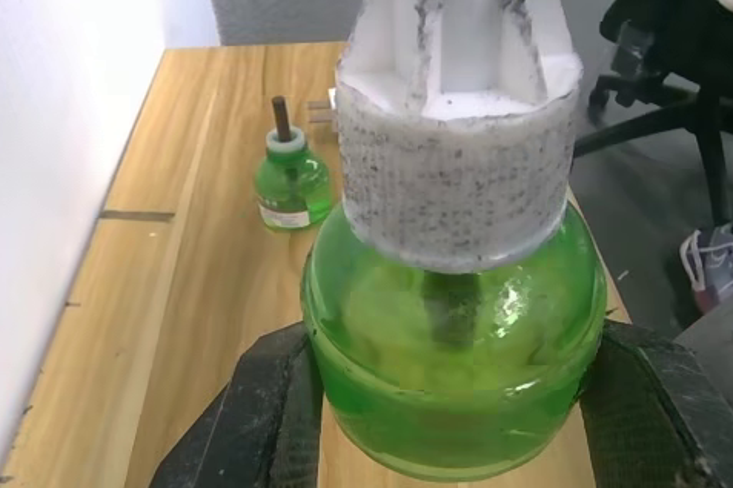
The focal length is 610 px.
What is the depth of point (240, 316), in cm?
30.2
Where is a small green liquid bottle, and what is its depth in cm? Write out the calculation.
Pixel: (295, 200)
Edge pixels: (259, 169), (316, 157)
Span in the image = sqrt((316 - 259)^2 + (169 - 157)^2) = 58 px
Physical span ≈ 3.2 cm
Depth = focal length * physical span / span in the image = 610 * 3.2 / 58 = 33.7 cm
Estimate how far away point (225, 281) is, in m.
0.32
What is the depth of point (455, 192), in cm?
6.1
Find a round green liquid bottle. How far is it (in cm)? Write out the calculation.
Pixel: (452, 375)
Edge pixels: (314, 344), (597, 344)
Span in the image = 597 - 314 = 283 px
Physical span ≈ 3.8 cm
Depth = focal length * physical span / span in the image = 610 * 3.8 / 283 = 8.2 cm
